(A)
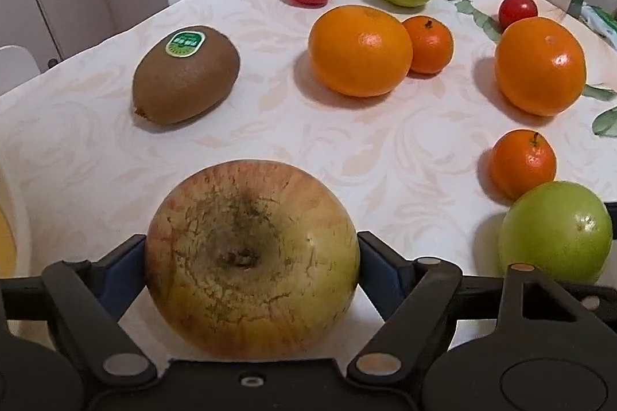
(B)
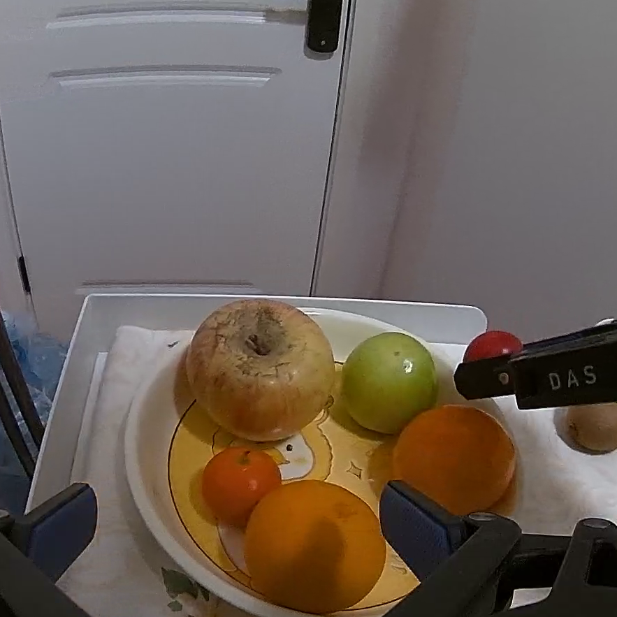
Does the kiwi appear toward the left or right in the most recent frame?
Right
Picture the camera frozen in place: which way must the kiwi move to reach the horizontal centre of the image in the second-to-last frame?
Right
